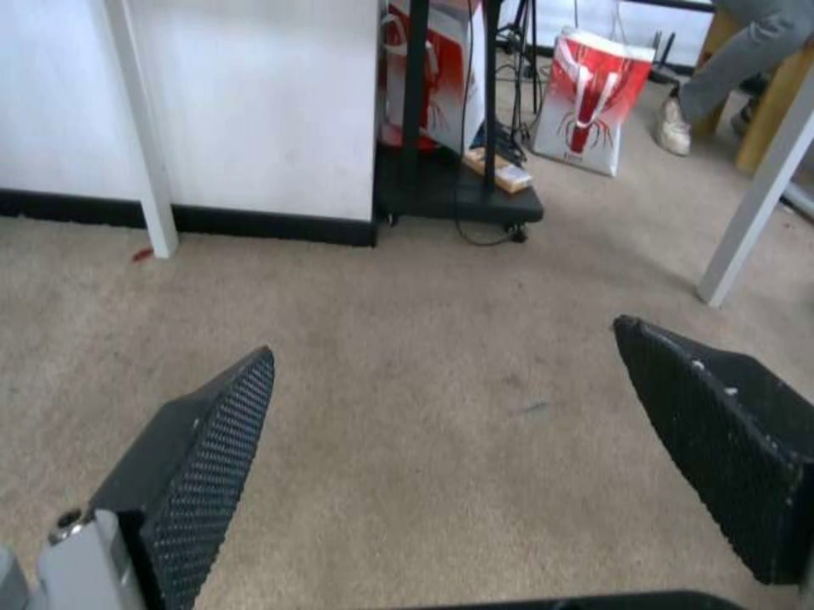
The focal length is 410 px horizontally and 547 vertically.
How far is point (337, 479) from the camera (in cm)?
55.2
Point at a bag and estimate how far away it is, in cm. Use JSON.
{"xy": [598, 79], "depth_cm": 128.0}
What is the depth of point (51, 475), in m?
0.510
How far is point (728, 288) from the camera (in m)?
0.921
